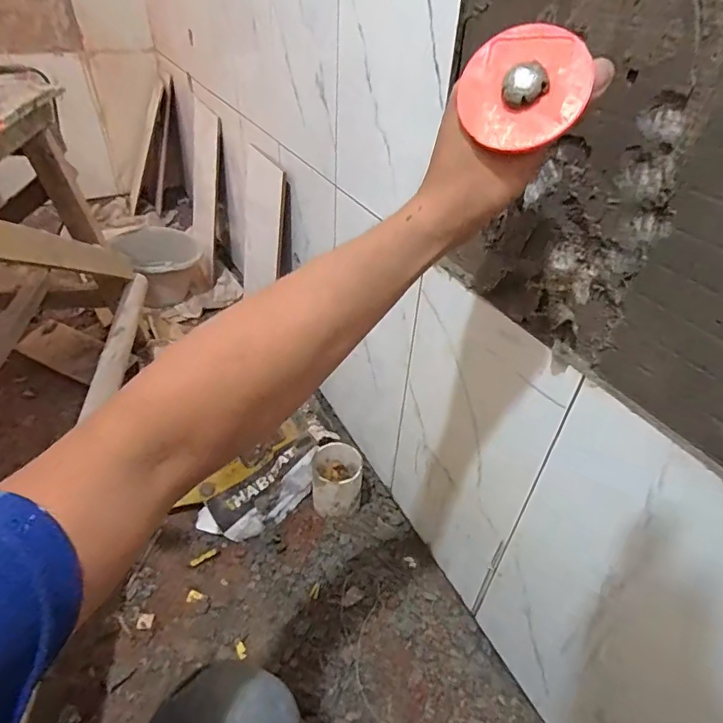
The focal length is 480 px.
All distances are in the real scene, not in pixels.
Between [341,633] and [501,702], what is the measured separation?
24.3 centimetres

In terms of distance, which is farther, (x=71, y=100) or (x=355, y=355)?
(x=71, y=100)

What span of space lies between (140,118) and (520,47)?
6.705 ft

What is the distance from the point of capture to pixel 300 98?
2.578ft

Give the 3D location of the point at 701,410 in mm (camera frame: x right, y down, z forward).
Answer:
(248, 36, 349)

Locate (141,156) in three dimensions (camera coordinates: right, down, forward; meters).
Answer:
(-0.898, -0.839, 1.956)

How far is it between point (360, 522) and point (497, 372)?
0.466 meters

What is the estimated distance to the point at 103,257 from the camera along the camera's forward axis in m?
0.935

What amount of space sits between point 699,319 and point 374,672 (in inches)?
25.16

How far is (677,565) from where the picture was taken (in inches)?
15.57

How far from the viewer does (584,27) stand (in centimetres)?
35.0

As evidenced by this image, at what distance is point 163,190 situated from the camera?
1880 millimetres

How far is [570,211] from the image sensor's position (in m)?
0.401

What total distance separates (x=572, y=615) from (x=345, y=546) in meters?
0.401

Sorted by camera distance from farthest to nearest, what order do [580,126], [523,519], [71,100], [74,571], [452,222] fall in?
[71,100] > [523,519] > [580,126] > [452,222] > [74,571]

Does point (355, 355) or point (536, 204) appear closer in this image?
point (536, 204)

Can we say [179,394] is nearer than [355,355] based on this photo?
Yes

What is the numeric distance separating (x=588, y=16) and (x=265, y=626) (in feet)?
2.774

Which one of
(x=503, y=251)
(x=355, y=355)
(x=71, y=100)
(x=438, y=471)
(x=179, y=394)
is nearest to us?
(x=179, y=394)

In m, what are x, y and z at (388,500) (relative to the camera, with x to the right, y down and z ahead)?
(0.052, 0.271, 0.933)

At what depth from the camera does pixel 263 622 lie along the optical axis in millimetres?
764

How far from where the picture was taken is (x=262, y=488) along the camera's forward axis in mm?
926

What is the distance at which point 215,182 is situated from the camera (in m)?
1.371
